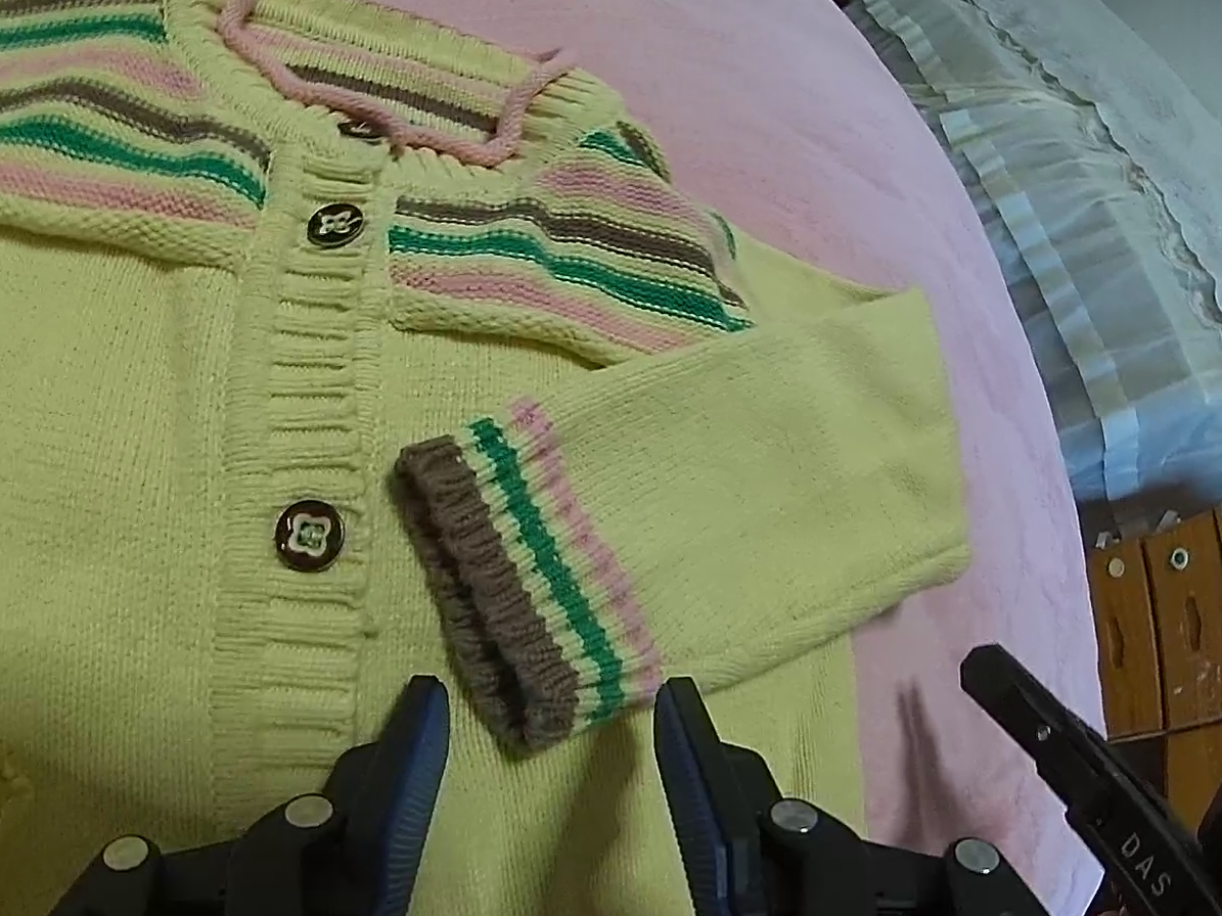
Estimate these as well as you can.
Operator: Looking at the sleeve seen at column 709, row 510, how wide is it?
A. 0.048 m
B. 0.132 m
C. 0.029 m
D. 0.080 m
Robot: D
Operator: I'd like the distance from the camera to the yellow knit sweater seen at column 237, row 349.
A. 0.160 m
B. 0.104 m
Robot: B
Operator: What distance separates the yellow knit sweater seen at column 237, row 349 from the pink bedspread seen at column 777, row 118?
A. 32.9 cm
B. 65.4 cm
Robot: A
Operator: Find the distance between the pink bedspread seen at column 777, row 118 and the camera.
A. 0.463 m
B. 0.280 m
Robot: B
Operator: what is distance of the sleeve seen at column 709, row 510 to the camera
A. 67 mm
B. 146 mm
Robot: B
